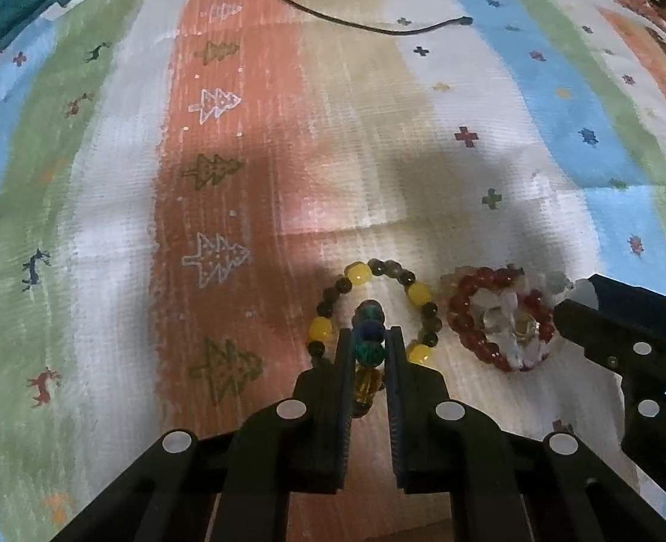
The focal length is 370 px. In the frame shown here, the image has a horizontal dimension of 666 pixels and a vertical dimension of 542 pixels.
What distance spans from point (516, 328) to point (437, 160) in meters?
0.131

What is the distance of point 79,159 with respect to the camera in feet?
0.764

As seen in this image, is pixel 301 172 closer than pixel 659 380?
No

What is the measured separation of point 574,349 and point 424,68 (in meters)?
0.264

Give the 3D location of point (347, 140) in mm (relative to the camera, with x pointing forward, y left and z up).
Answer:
(255, -10, 94)

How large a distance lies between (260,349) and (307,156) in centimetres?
13.4

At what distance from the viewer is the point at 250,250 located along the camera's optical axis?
0.222 metres

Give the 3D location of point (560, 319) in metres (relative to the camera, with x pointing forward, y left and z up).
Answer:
(0.134, -0.096, -0.022)

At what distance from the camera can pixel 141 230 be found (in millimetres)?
218

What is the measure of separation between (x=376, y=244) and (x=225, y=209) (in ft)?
0.327

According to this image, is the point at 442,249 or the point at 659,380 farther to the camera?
the point at 442,249

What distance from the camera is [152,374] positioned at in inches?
7.43

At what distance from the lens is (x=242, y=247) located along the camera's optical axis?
0.222 meters

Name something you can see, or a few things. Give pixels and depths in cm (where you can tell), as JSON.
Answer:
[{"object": "yellow-and-dark bead bracelet", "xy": [362, 275]}, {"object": "striped patterned cloth", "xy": [243, 155], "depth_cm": 24.4}, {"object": "black cable", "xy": [395, 32]}, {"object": "multicoloured bead bracelet", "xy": [368, 335]}, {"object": "dark red bead bracelet", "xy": [470, 323]}]

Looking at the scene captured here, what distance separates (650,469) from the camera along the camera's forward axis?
5.8 cm

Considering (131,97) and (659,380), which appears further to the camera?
(131,97)

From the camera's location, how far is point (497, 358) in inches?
8.22

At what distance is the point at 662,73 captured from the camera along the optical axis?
36.6cm
